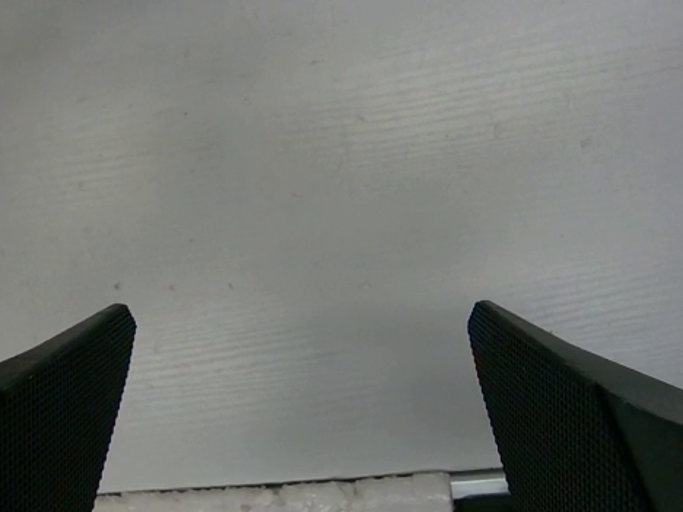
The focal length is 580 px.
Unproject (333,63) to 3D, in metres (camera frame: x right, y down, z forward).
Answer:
(-0.004, -0.095, 0.281)

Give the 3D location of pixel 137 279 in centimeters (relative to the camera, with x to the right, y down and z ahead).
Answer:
(-11.0, 1.3, 30.5)

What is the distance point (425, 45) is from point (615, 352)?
16.8 centimetres

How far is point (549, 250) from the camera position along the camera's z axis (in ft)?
0.896

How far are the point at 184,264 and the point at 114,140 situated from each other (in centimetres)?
7.8

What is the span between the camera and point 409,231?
0.282 meters

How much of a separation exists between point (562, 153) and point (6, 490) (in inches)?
9.96

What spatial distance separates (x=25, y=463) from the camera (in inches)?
3.58

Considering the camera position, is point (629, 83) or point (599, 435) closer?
point (599, 435)

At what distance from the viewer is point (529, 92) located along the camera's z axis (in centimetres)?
26.9

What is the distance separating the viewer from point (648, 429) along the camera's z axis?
7.6 centimetres

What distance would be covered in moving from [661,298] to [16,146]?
0.340 meters

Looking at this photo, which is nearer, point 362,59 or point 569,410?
point 569,410

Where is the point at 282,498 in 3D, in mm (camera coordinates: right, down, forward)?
(-31, 124, 296)

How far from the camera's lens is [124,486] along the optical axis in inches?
12.35

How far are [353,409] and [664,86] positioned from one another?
20.8 centimetres

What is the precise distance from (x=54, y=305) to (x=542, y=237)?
0.260 m

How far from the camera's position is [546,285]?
10.80 inches

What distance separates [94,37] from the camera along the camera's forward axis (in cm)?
29.9

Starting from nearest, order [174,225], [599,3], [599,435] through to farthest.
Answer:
[599,435] → [599,3] → [174,225]

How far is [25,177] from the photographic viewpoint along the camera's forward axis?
31.0 cm

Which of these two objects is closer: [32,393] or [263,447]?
[32,393]

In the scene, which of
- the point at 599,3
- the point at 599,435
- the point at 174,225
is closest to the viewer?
the point at 599,435
